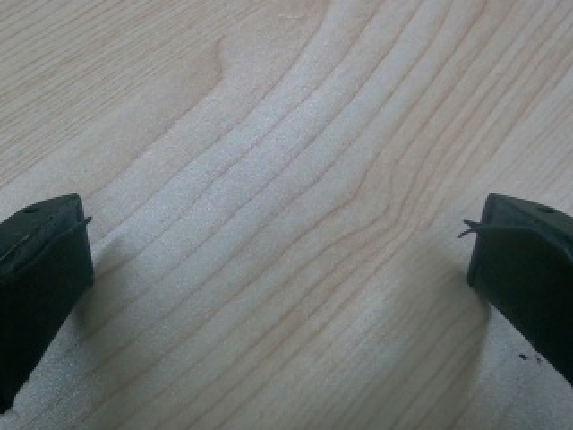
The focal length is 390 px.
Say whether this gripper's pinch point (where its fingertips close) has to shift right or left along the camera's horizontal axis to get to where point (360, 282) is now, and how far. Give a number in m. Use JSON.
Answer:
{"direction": "right", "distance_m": 0.019}

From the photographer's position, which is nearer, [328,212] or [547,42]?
[328,212]

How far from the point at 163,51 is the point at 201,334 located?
8.8 cm

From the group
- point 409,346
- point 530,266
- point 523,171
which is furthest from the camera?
point 523,171

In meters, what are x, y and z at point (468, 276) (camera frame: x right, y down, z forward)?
(0.045, 0.015, 0.100)

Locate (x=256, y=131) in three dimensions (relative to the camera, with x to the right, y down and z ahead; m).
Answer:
(-0.009, -0.024, 0.112)

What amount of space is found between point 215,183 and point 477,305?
0.07 metres

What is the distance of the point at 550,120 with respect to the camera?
0.12 metres

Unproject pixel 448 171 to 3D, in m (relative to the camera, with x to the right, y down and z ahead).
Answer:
(0.045, -0.012, 0.112)

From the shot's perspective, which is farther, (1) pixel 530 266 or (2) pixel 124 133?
(2) pixel 124 133

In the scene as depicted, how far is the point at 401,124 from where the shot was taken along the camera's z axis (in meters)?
0.12

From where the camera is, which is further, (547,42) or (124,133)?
(547,42)

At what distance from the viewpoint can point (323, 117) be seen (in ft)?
0.38

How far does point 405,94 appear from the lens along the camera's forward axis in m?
0.12

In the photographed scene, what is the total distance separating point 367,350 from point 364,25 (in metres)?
0.10

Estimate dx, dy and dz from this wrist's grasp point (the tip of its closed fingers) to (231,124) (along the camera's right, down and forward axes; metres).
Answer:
(-0.015, -0.028, 0.000)

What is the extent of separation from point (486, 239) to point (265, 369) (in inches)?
2.14

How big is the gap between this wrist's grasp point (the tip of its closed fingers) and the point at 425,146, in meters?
0.04

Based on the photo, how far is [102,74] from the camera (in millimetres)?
115

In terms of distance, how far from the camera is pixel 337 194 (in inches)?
4.19

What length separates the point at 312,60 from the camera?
4.86 inches

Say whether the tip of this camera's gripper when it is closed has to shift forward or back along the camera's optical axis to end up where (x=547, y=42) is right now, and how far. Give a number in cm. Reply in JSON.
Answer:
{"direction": "forward", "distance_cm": 2.2}

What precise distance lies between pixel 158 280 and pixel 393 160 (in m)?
0.07

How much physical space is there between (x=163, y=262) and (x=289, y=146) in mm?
47

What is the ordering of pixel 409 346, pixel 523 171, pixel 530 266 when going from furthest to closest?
1. pixel 523 171
2. pixel 409 346
3. pixel 530 266

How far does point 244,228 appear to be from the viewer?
101 mm

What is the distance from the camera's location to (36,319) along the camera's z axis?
6.2 cm
